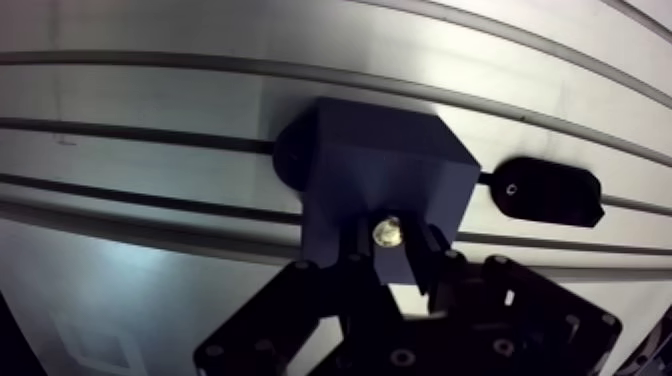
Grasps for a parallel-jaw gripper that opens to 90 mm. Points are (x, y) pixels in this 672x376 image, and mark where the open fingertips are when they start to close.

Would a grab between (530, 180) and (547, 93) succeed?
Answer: No

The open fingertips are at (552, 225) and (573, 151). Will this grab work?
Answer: Yes

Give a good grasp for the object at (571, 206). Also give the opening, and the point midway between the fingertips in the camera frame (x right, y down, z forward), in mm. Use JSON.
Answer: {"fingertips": [[549, 229], [560, 145]], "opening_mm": 72, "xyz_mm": [171, -2, 243]}

